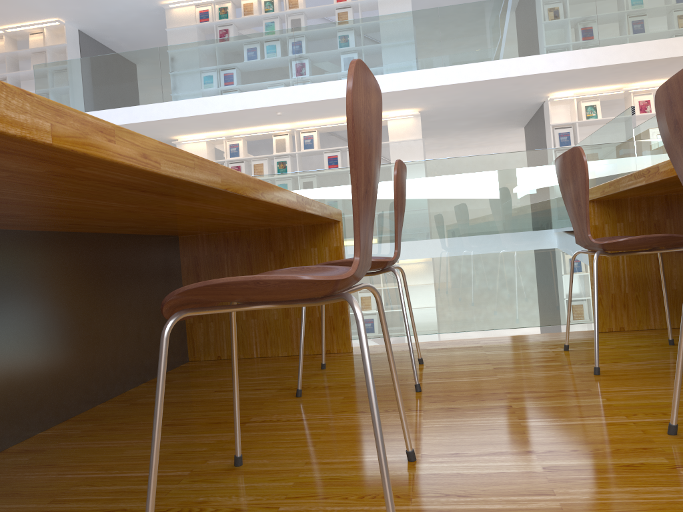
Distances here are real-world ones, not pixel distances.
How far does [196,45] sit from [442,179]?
611 cm

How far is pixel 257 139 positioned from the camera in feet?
29.5

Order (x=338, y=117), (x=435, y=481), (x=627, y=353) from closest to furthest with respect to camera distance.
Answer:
(x=435, y=481)
(x=627, y=353)
(x=338, y=117)

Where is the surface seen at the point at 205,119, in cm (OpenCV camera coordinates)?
(-181, -181, 787)

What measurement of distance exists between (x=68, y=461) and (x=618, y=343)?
1892 mm

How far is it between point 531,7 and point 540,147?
2445 millimetres

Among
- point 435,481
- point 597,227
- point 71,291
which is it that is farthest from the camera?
point 597,227

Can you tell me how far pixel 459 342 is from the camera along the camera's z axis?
100.0 inches

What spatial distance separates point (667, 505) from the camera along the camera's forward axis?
90cm

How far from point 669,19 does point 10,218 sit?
7624mm

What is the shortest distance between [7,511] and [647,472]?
1153 millimetres

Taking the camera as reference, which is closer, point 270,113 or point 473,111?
point 270,113

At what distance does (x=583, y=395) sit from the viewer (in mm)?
1557

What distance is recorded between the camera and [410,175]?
260 centimetres

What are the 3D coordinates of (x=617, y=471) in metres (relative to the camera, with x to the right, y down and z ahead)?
(0.49, 0.38, 1.04)

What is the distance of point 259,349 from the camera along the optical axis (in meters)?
2.56

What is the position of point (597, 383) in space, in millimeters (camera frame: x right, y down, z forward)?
(720, 359, 1660)

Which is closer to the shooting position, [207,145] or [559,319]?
[559,319]

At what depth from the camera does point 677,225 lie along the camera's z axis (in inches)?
96.0

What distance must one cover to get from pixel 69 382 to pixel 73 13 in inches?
348

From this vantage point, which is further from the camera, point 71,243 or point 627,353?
point 627,353

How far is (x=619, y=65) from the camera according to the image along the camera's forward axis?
687cm

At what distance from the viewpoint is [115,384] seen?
2.01m
